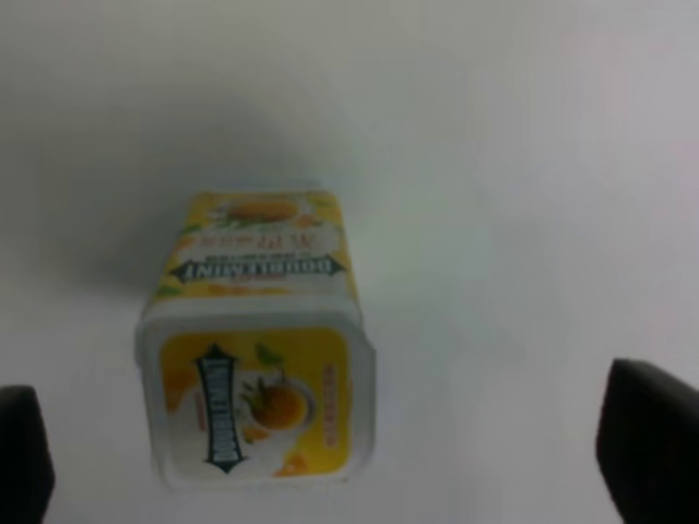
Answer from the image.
Judging by eye, the spot at (227, 154) is 191 mm from the camera.
distance from the small box at (257, 349) to the spot at (214, 316) is roughly 10 mm
Going straight from the spot at (227, 154) to the spot at (535, 42) covers 91 mm.
